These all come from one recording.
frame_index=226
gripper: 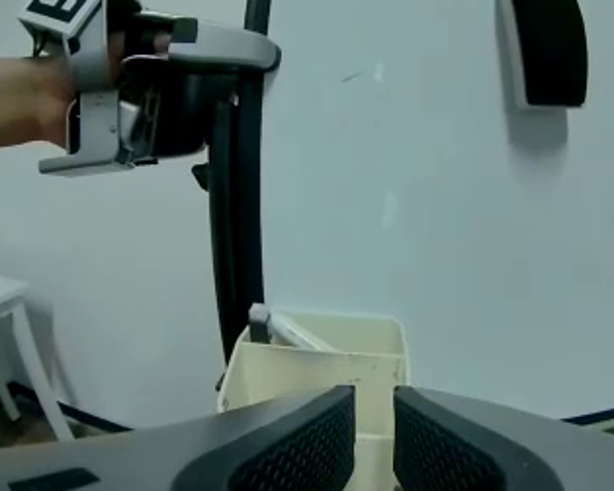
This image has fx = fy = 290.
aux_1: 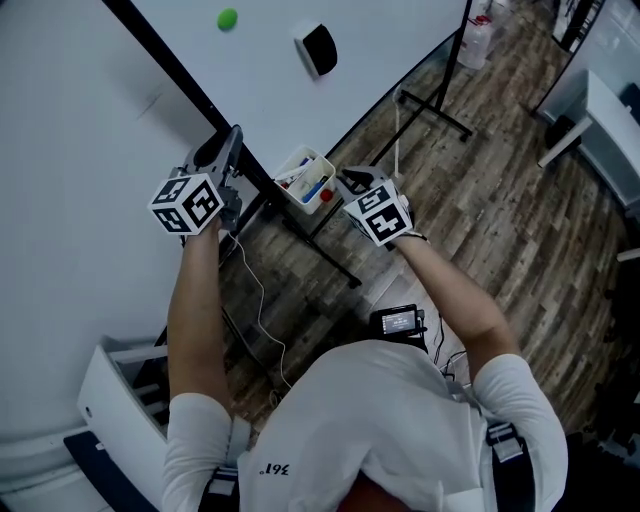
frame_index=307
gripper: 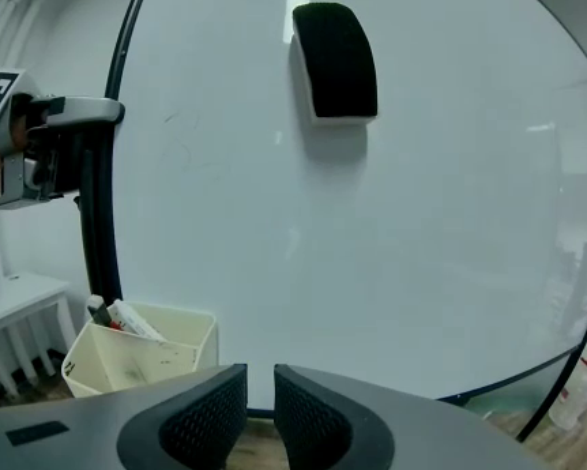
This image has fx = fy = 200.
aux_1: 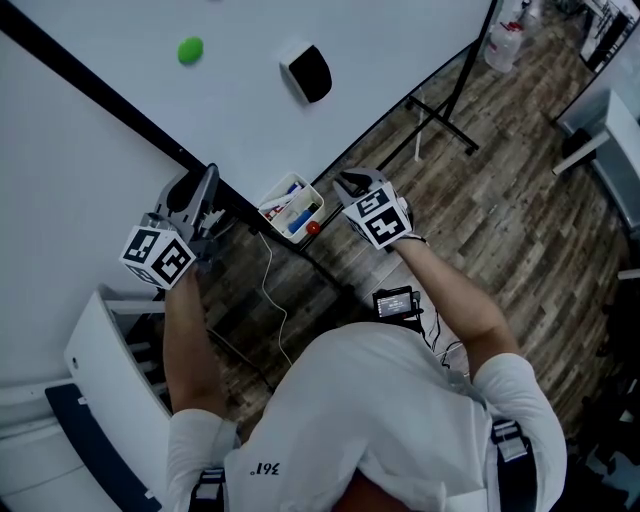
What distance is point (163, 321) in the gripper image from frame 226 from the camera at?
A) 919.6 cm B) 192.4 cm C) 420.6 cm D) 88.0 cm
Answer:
D
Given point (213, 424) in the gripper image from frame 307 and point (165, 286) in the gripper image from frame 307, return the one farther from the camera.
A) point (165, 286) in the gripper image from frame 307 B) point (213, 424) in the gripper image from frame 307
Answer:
A
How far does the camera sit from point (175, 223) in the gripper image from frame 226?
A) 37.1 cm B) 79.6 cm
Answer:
B
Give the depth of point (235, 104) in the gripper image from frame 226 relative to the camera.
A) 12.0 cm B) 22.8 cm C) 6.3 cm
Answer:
B
